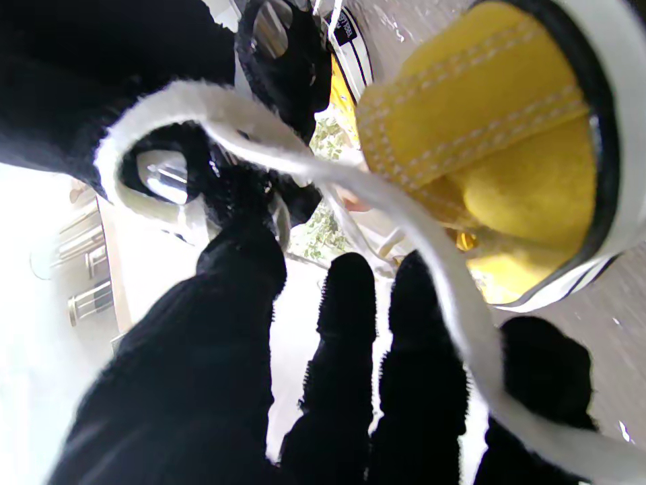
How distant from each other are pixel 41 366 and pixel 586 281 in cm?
84.6

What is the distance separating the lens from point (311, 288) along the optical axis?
0.59 m

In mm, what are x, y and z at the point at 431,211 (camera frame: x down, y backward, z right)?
(-6, -74, 22)

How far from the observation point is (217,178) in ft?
0.34

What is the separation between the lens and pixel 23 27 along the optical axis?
101 millimetres

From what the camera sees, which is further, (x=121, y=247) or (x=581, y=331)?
(x=121, y=247)

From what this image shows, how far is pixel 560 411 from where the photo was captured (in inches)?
2.83

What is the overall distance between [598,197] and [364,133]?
44mm

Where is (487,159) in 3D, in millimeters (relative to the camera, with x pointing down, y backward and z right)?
(-14, -65, 29)

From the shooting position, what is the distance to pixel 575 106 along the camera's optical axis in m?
0.06

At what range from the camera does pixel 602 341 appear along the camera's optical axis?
0.558 feet

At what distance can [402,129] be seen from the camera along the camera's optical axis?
0.07 meters

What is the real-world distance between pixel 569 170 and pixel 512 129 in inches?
0.50

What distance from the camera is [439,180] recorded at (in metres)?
0.07

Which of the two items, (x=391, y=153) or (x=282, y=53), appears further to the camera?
(x=282, y=53)

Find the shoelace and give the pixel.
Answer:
(376, 202)

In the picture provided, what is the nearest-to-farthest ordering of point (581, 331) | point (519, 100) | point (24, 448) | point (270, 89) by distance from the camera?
point (519, 100) → point (270, 89) → point (581, 331) → point (24, 448)

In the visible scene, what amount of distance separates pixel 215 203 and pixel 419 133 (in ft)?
0.20
